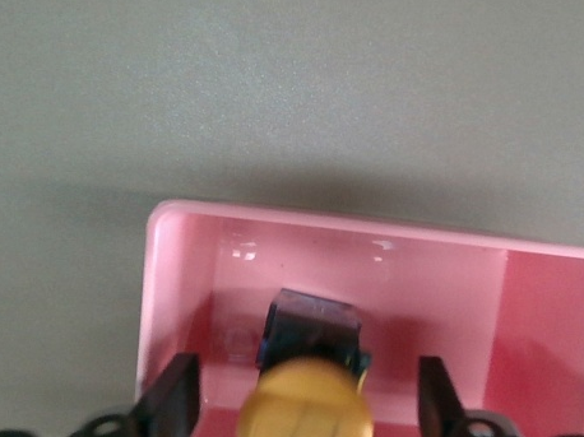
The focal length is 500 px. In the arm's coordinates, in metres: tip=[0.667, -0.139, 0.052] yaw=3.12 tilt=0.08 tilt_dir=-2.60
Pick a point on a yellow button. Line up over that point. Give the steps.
Yellow button: at (305, 427)
Where the gripper would land: (312, 377)
Offset right in the image ≈ -0.002 m
Offset up in the image ≈ -0.001 m
Image right, in the arm's axes = (cos(yaw), sin(yaw)) = (cos(3.12), sin(3.12)) = (-1.000, 0.022)
Image up, in the arm's axes = (-sin(yaw), cos(yaw)) = (-0.022, -1.000)
Move = offset right × image right + offset up × image up = -0.002 × (-1.000, 0.022) + (-0.001) × (-0.022, -1.000) = (0.002, 0.001) m
Goal = tip + move = (0.667, -0.139) + (0.002, 0.001) = (0.669, -0.138) m
Distance to move = √(0.002² + 0.001²) = 0.002 m
Lined up before the move (within 0.02 m)? 0.002 < 0.02, so yes
